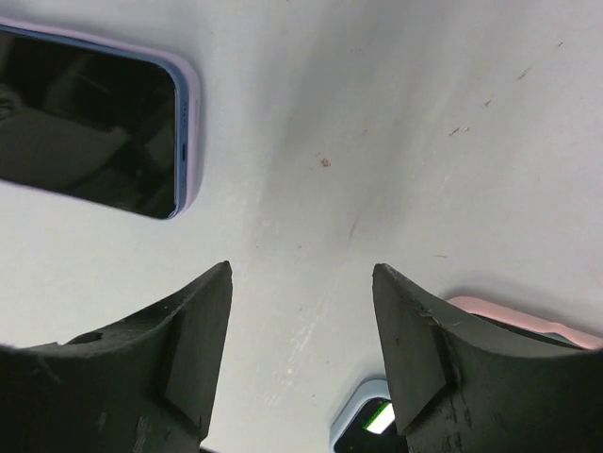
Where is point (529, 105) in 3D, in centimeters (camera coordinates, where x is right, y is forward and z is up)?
(9.7, 15.6, 4.9)

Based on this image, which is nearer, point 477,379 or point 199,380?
point 477,379

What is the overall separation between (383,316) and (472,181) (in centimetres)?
8.6

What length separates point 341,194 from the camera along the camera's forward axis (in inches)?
7.15

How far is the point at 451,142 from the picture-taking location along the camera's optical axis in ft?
0.544

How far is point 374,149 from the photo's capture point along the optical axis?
6.72 inches

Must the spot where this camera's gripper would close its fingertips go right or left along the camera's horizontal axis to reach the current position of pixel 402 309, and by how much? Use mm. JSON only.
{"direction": "right", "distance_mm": 29}

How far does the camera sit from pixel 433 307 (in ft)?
0.311

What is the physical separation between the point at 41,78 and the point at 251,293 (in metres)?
0.144

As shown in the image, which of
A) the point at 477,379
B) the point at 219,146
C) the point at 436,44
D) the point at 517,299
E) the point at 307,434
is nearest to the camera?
the point at 477,379

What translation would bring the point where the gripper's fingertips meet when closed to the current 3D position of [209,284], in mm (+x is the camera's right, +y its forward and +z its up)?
(-28, -34, -3)

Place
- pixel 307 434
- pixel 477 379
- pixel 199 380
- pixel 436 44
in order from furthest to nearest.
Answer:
1. pixel 307 434
2. pixel 436 44
3. pixel 199 380
4. pixel 477 379

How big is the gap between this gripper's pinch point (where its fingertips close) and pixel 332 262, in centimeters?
5.3

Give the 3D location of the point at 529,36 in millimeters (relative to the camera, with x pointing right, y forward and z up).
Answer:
(91, 145, 73)

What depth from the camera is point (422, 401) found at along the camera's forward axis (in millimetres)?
86

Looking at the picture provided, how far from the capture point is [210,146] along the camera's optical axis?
0.582ft

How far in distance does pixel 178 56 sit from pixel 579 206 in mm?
199

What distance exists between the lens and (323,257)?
0.198 m

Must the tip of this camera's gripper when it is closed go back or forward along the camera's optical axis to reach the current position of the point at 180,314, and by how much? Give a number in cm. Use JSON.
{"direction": "back", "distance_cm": 5.9}

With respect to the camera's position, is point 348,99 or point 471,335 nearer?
point 471,335

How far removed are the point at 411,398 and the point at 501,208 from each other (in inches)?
4.67

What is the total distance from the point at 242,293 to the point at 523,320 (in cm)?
15.8

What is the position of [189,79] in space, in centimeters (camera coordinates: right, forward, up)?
(-4.9, 16.1, 6.1)

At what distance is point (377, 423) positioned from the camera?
0.240 meters

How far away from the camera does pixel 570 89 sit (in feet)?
0.498
